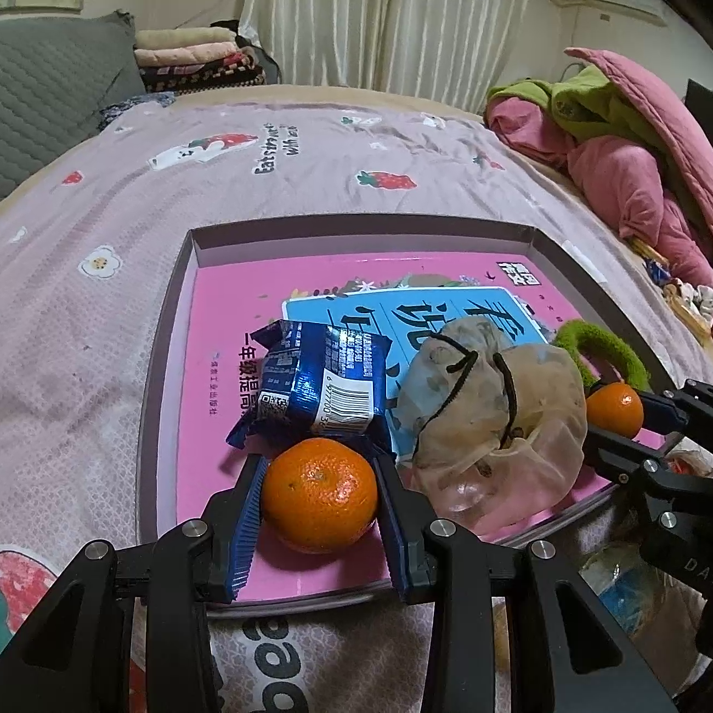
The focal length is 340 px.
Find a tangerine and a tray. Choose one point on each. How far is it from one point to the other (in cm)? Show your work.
Tangerine: at (321, 497), depth ≈ 9.3 cm
Tray: at (361, 231), depth ≈ 23.4 cm
Difference across the image ≈ 14.5 cm
Depth difference = 23.4 - 9.3 = 14.1 cm
Straight-line distance = sqrt(difference across the image^2 + depth difference^2) = sqrt(14.5^2 + 14.1^2) = 20.2 cm
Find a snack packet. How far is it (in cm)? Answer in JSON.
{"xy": [323, 384], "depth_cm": 12.8}
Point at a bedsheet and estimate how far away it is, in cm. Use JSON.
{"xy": [54, 307], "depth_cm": 18.1}
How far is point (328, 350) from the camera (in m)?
0.139
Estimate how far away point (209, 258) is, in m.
0.221
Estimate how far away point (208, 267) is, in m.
0.222
